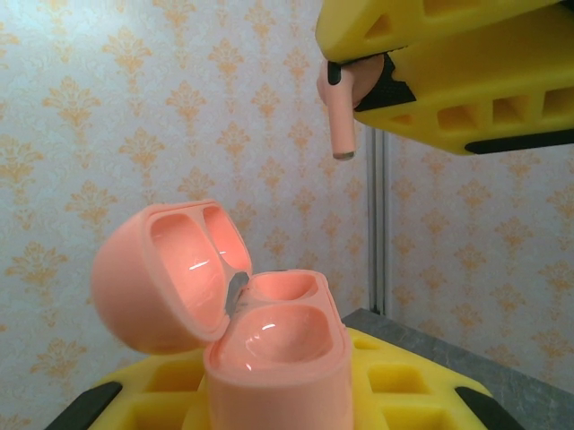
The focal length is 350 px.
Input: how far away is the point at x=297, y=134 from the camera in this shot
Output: Its depth is about 63.6cm.
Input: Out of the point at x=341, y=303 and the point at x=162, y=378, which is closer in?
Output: The point at x=162, y=378 sits closer.
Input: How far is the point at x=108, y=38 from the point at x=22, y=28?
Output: I get 8.5cm.
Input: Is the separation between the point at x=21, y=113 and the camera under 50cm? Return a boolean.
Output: True
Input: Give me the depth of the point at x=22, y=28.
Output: About 37.3cm from the camera.
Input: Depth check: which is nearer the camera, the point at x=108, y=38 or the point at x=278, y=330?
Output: The point at x=278, y=330 is nearer.
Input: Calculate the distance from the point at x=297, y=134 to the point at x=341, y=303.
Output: They're about 38.4cm apart.
